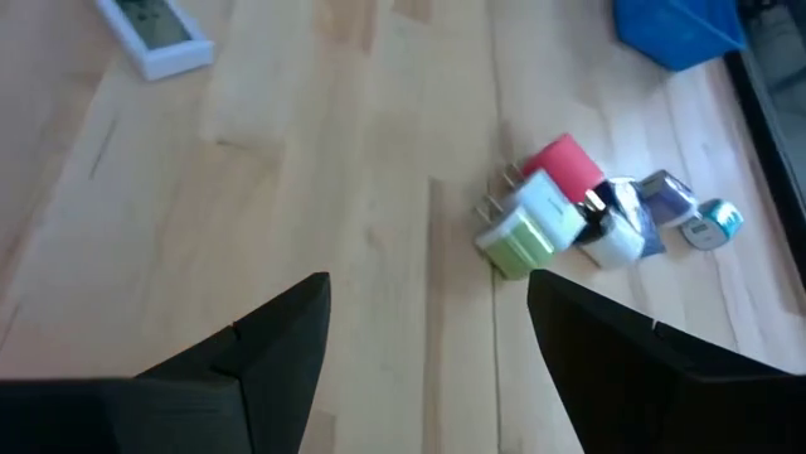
Seen from the gripper's frame, the fingertips reach the pink charger near column 563, row 159 by moving 9 centimeters right, 0 centimeters up and 17 centimeters forward.
Only counting the approach direction, the green charger near column 516, row 246 is forward of the fingertip plane by 11 centimeters.
Relative to the gripper, the green charger near column 516, row 246 is on the right.
